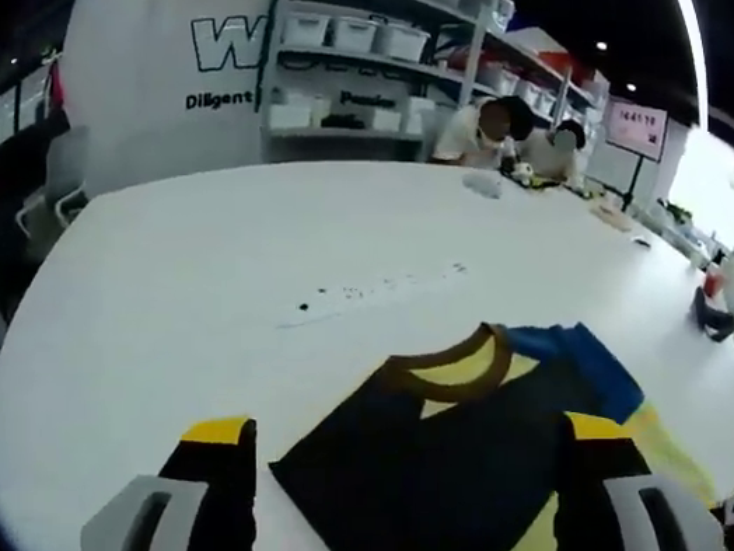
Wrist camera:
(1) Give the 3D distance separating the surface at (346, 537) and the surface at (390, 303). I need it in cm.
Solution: 23.7 centimeters
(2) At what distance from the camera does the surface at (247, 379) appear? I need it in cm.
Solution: 22.0 centimeters
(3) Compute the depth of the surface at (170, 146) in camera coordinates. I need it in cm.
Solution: 171.6 centimeters
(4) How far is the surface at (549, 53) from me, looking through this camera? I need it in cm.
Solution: 256.9 centimeters
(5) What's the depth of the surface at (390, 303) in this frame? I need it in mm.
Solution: 322 millimeters
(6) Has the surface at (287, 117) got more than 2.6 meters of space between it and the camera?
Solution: No
